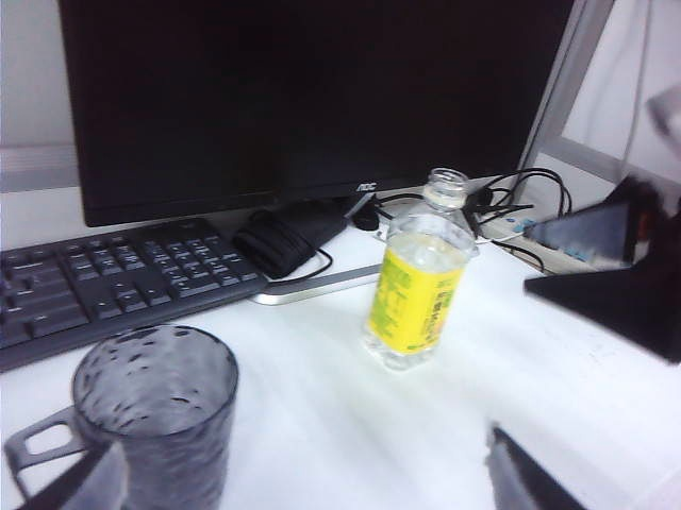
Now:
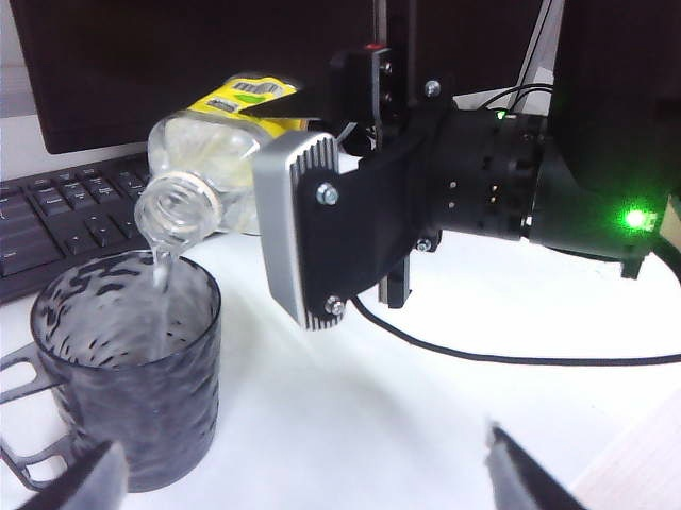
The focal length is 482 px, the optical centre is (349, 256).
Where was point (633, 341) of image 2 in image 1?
[625, 425]
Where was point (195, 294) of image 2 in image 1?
[214, 367]
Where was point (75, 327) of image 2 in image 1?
[104, 392]
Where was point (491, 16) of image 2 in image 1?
[491, 113]
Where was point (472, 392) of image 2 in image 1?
[468, 471]
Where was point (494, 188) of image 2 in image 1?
moved
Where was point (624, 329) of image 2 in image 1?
[616, 413]
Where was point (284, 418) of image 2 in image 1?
[287, 488]
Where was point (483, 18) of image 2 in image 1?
[484, 115]
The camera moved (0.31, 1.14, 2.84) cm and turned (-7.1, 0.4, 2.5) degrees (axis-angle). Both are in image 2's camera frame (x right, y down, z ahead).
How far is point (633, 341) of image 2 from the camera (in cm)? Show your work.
In image 1: (625, 425)
Lens distortion: small
Corrected for the turn = (625, 425) rotated by (7.1, -0.4, -2.5) degrees = (617, 348)
Parallax in x = 617 - 633 = -16 px
Pixels from centre = 617 - 349 = 268 px
Depth = (focal length * move right - pixels from centre * move ahead) / parallax = (482 * 0.31 - 268 * 2.84) / (-16) = (149.42 - 761.12) / (-16) = -611.7 / (-16) = 38.2 cm
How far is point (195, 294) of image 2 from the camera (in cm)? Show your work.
In image 1: (214, 367)
Lens distortion: small
Corrected for the turn = (214, 367) rotated by (7.1, -0.4, -2.5) degrees = (217, 311)
Parallax in x = 217 - 195 = 22 px
Pixels from centre = 217 - 349 = -132 px
Depth = (focal length * move right - pixels from centre * move ahead) / parallax = (482 * 0.31 - (-132) * 2.84) / 22 = (149.42 - (-374.88)) / 22 = 524.3 / 22 = 23.8 cm
